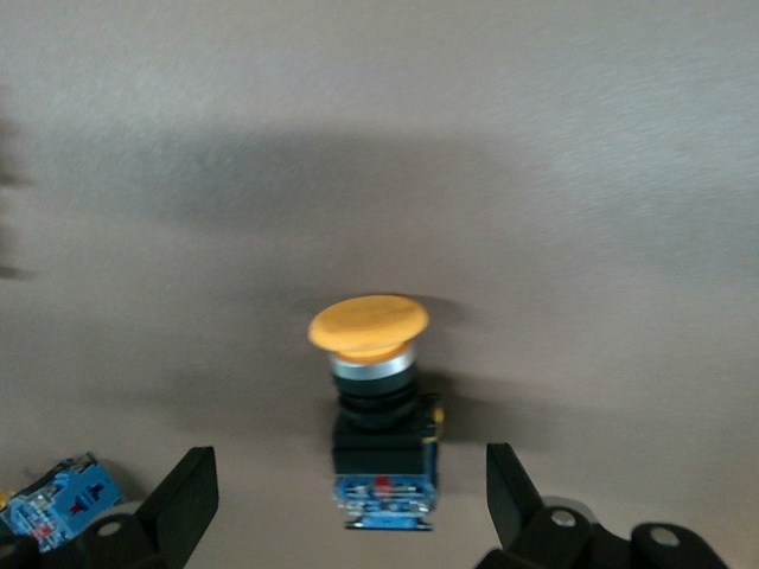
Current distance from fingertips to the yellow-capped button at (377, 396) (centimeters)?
About 3.1cm.

